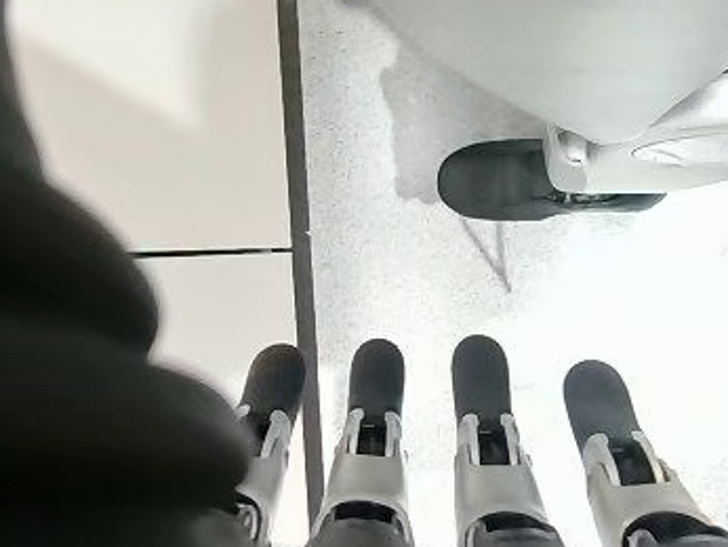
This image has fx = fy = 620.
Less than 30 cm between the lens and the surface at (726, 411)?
no
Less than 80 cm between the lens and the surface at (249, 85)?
yes
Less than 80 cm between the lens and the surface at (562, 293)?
yes
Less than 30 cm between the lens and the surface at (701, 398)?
no
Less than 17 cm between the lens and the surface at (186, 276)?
no
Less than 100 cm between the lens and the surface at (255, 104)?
yes
